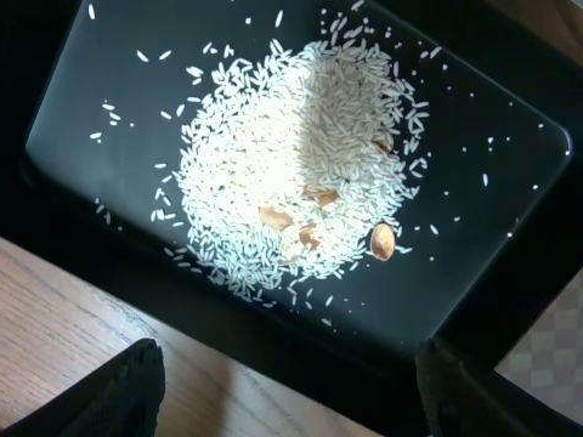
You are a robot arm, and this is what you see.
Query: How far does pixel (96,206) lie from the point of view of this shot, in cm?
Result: 21 cm or so.
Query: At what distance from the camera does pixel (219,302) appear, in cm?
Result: Approximately 22 cm.
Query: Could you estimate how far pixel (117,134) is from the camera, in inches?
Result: 8 in or so.
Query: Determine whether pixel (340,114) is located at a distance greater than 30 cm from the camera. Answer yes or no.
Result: No
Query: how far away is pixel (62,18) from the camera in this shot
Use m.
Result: It's roughly 0.18 m from the lens.
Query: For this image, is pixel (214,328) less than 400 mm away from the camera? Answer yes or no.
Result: Yes
